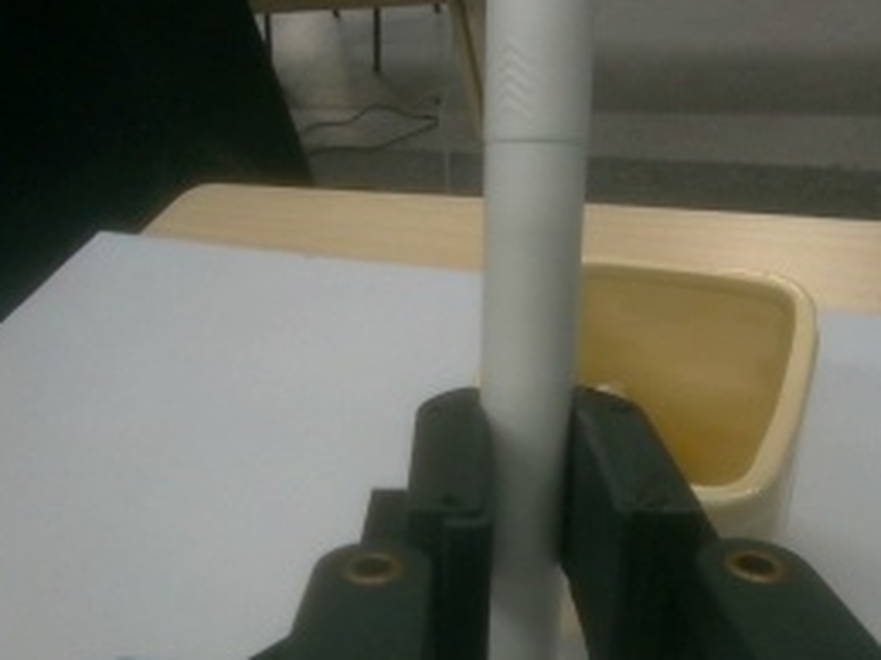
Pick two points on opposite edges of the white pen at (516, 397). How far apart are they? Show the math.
Physical size ≈ 1.1 cm
Opposite edges: (482, 396), (571, 399)
Size in the image = √((571 − 482)² + (399 − 396)²) = 89 px
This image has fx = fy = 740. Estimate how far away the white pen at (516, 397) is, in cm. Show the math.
Depth = focal length × physical size / size in the image = 740 × 1.1 / 89 = 9.1 cm
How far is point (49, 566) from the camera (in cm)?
34.5
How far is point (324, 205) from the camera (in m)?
0.546
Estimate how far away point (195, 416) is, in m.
0.392
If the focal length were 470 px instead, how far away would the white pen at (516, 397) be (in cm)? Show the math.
Depth = focal length × physical size / size in the image = 470 × 1.1 / 89 = 5.8 cm
